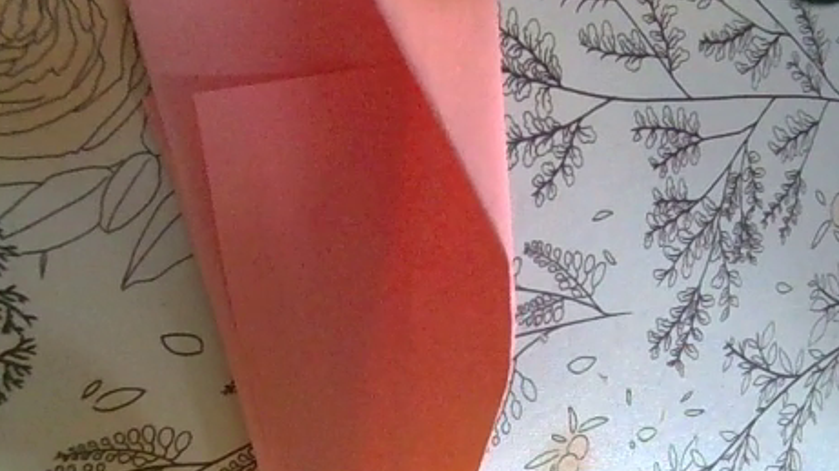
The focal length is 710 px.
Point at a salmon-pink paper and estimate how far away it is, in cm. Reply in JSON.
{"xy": [313, 2], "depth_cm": 9.7}
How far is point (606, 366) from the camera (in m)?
0.133
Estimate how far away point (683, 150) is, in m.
0.139
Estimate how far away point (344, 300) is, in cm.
10.3
